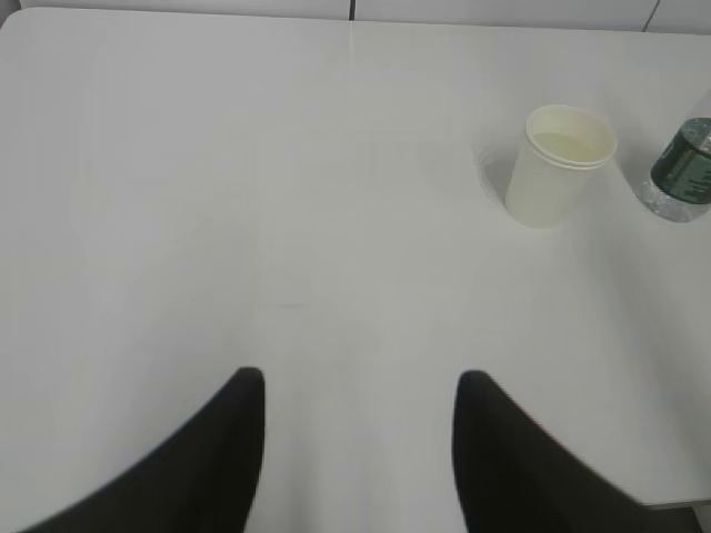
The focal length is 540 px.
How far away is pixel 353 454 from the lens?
13.22 inches

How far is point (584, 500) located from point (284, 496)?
0.908 ft

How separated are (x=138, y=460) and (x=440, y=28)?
576mm

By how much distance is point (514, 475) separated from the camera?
0.272 feet

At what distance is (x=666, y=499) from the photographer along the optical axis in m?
0.337

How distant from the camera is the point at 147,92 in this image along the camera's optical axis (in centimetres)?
54.0

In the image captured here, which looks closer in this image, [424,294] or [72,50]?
[424,294]

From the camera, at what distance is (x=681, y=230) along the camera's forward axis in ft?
1.603

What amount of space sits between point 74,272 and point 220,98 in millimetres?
232

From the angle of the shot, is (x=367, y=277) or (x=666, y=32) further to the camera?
(x=666, y=32)

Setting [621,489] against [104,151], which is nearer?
[621,489]

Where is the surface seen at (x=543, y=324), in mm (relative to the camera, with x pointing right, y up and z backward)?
(141, -58, -410)

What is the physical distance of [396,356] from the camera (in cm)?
38.1

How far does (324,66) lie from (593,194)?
0.309 m

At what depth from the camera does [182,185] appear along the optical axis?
1.527ft

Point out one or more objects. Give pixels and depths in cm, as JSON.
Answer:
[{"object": "bottle", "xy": [680, 176], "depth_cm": 46.7}]

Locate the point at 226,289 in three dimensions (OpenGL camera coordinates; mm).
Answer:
(-95, -31, -403)

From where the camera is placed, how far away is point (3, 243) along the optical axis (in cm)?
41.1
